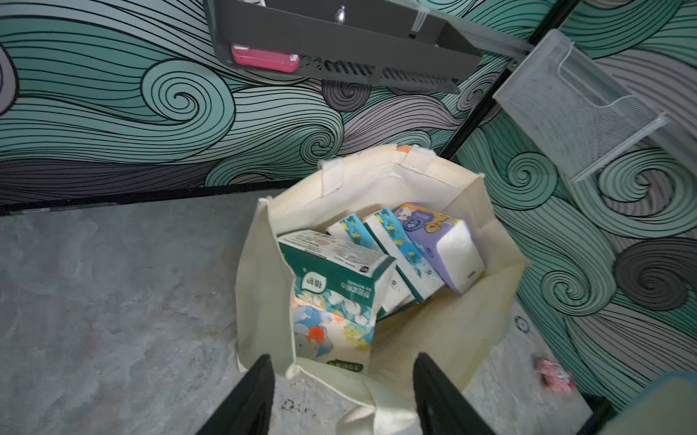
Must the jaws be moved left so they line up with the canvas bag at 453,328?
no
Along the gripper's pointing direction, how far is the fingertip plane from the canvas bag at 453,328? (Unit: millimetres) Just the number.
155
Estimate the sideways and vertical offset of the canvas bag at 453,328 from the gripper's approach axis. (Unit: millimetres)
right by 139 and down by 163
